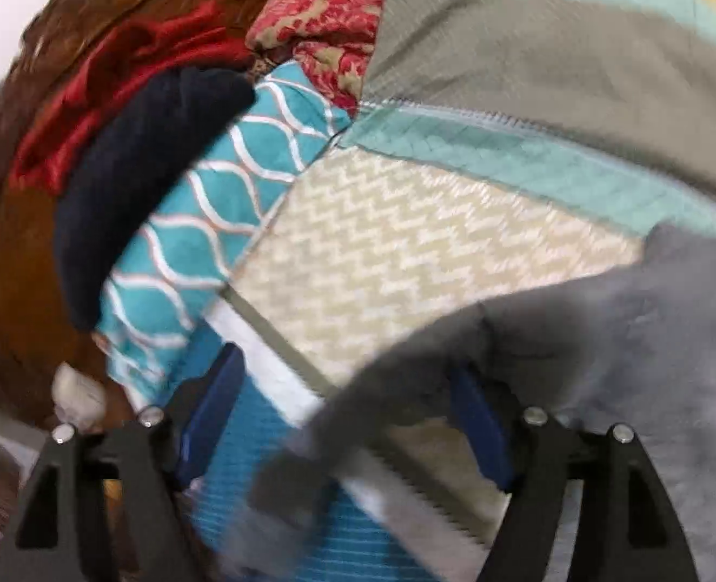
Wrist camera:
Let me know the depth of the spot at <334, 286>.
=> 0.380 m
I'd like to know which is nearer the camera: the spot at <334, 54> or the spot at <420, 233>.
=> the spot at <420, 233>
Looking at this photo, what's the depth of the spot at <123, 134>?
=> 0.361 m
How far away does the spot at <430, 256> sit from the point where this was shot?
=> 0.341 m
